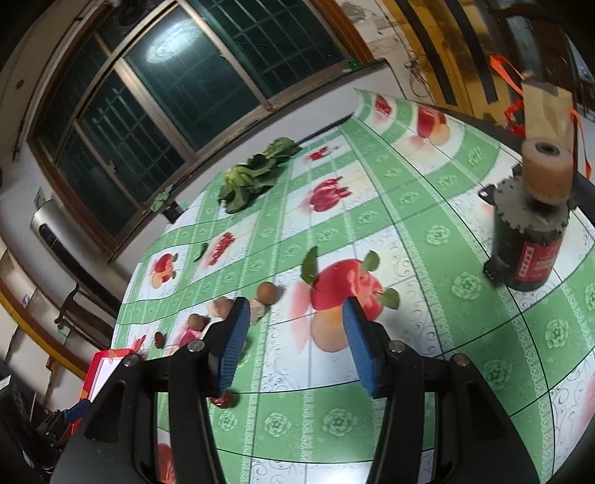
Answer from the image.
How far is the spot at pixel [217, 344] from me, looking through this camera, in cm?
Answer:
It's roughly 7.9 centimetres from the lens.
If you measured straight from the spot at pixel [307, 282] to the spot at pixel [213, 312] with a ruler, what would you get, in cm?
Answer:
The distance is about 11.7 centimetres.
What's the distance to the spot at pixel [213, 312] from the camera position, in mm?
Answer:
Maybe 243 millimetres.
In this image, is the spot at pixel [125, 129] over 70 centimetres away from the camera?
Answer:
Yes
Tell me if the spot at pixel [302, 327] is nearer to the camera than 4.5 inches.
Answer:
No
